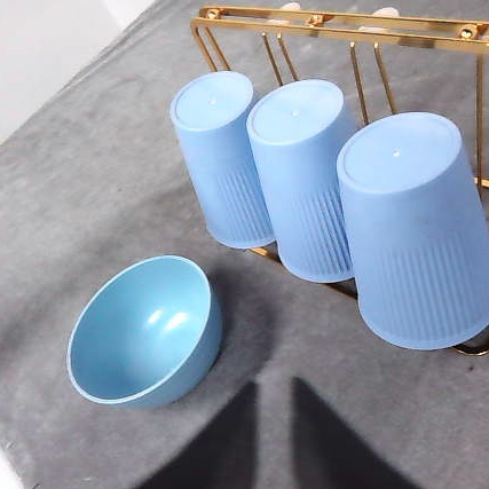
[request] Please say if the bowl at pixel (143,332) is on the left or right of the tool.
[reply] Easy: left.
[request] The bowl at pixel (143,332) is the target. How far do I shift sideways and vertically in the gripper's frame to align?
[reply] Move 105mm to the left and 126mm down.
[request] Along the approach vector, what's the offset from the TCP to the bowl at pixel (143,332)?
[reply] 272mm.
